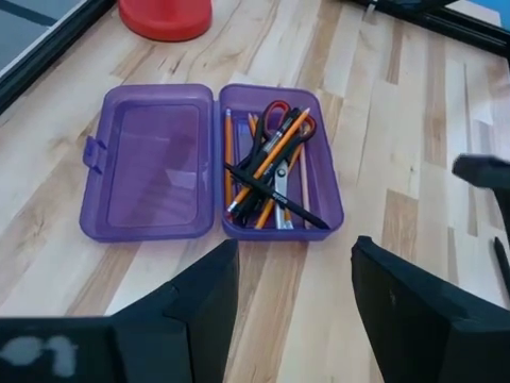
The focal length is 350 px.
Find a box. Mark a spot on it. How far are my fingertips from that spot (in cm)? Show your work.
Where the fingertips would meet: pixel (298, 255), depth ~ 11.0 cm
Box: pixel (154, 152), depth ~ 42.7 cm
Ahead = object depth - fingertip depth = 42.7 - 11.0 = 31.7 cm
Right of the fingertips ~ -14.9 cm
Down from the fingertips ~ -7.1 cm
Distance = sqrt(ahead**2 + right**2 + down**2) = sqrt(31.7**2 + (-14.9)**2 + (-7.1)**2) = 35.7 cm
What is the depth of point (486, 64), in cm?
69.2
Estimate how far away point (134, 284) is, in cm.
34.5
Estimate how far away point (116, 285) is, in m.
0.341
